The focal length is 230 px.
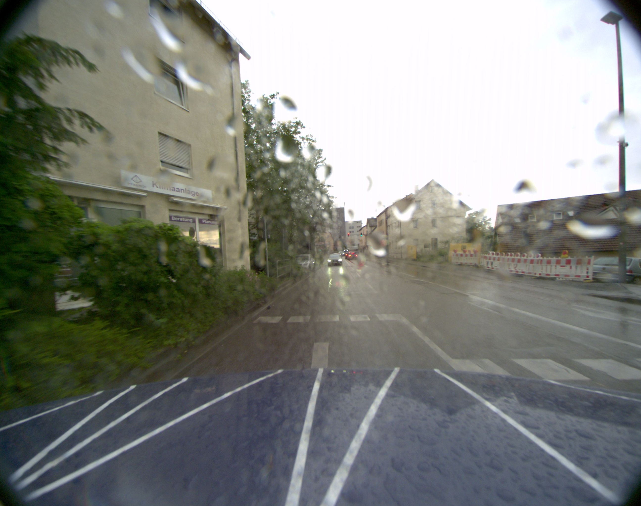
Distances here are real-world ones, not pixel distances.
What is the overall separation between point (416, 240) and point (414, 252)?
203 inches

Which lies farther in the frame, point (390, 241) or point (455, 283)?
point (390, 241)

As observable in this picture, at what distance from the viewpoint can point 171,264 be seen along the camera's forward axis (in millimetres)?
3862

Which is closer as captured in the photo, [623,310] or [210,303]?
[210,303]

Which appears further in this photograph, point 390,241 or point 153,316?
point 390,241

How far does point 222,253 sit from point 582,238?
105 ft

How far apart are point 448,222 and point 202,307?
36581 millimetres

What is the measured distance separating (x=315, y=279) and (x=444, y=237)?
26.8 meters

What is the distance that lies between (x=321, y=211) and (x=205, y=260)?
68.4ft

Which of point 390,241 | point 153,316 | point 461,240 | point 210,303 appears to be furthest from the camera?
point 390,241

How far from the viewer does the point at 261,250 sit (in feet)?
51.7

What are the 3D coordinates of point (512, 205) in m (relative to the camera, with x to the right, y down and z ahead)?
(32.87, -8.67, 38.75)

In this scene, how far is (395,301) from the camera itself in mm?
7630

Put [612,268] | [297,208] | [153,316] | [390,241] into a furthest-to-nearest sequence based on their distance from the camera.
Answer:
1. [390,241]
2. [297,208]
3. [612,268]
4. [153,316]

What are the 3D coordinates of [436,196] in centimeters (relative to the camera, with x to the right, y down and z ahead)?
(1703, -880, 3355)

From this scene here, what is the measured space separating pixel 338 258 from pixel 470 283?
1526cm

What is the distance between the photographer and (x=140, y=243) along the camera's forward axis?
3.62 meters

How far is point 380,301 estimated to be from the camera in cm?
778

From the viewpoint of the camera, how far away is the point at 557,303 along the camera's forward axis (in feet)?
34.7

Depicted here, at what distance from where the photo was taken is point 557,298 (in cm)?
1056

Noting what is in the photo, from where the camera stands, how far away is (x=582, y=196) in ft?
114

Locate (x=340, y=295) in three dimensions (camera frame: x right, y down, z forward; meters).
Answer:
(0.77, 1.60, 9.00)

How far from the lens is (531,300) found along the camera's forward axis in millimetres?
11917
